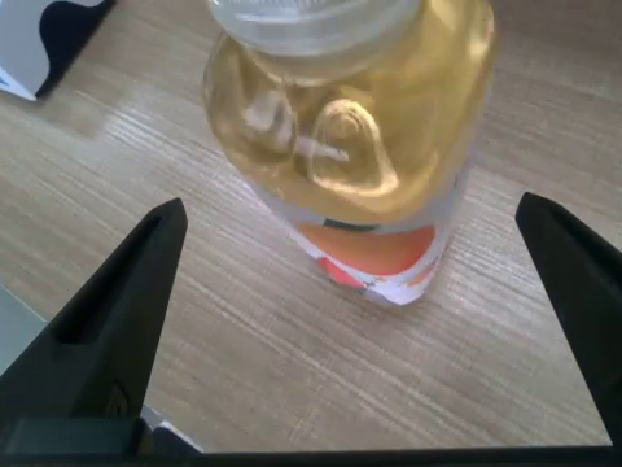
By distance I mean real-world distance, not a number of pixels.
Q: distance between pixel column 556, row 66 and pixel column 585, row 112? 0.032 m
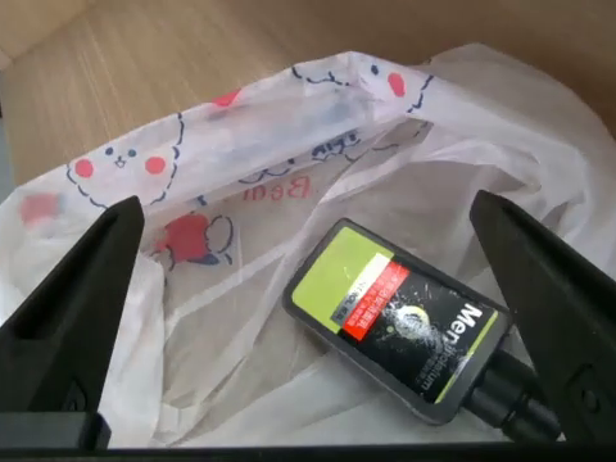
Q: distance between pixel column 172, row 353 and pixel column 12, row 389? 0.196 m
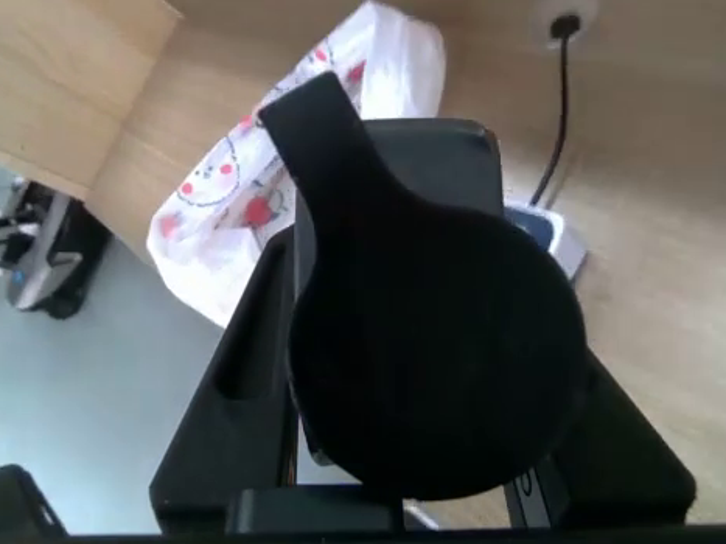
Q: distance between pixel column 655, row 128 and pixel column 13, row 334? 2.708 m
